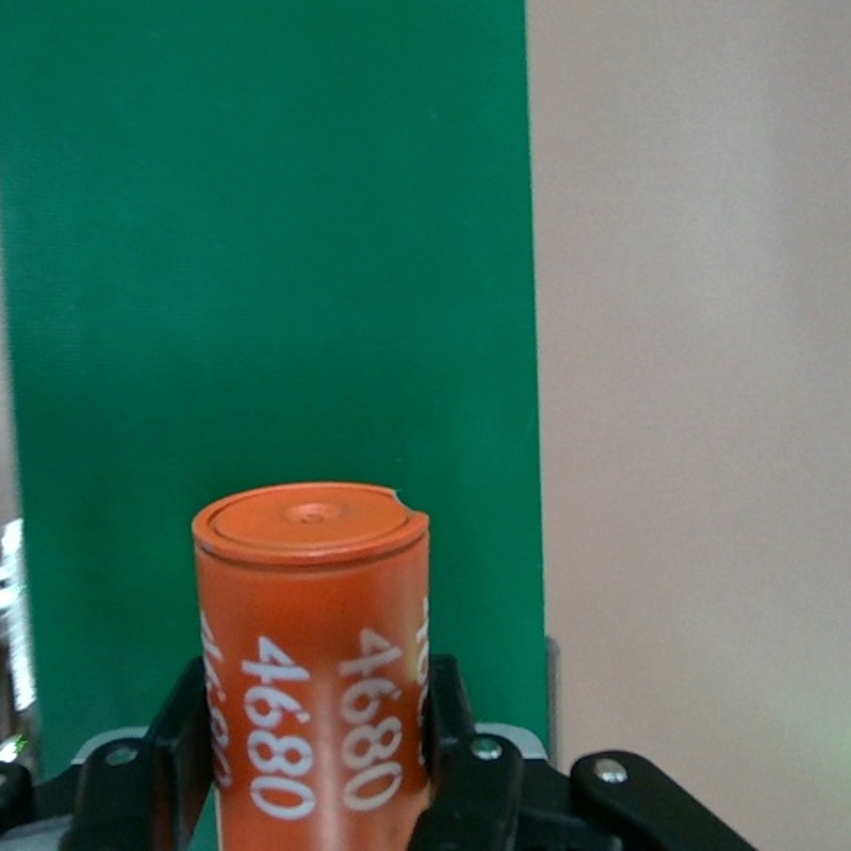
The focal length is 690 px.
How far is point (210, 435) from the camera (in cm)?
18.3
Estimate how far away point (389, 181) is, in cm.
19.5
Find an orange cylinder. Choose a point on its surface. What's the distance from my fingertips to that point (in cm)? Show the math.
Where the fingertips would meet: pixel (324, 692), depth ≈ 16.4 cm
Orange cylinder: pixel (312, 571), depth ≈ 11.1 cm
Ahead = object depth - fingertip depth = 11.1 - 16.4 = -5.3 cm
Right of the fingertips ≈ 0.2 cm
Down from the fingertips ≈ -4.0 cm
Distance = sqrt(ahead^2 + right^2 + down^2) = sqrt((-5.3)^2 + 0.2^2 + (-4.0)^2) = 6.6 cm
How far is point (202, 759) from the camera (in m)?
0.138
